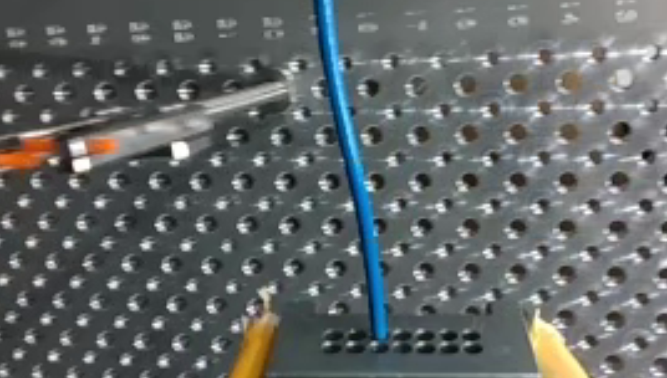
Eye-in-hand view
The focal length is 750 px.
real distance the point at column 364, row 6 to the point at column 648, row 336 (cm):
18.1
depth at the point at column 648, row 336 (cm):
30.4
the point at column 205, row 366 vs the point at column 364, row 6 closest:
point at column 364, row 6
distance the point at column 548, row 75 to the point at column 394, row 257 (cm):
10.0
viewer distance to the point at column 394, row 257 (cm):
32.6
the point at column 548, row 75 z-depth (cm):
29.2
camera-to-point at column 628, row 351 distance (cm):
30.8
Distance (the point at column 628, row 351, the point at column 623, row 307) (cm):
2.1
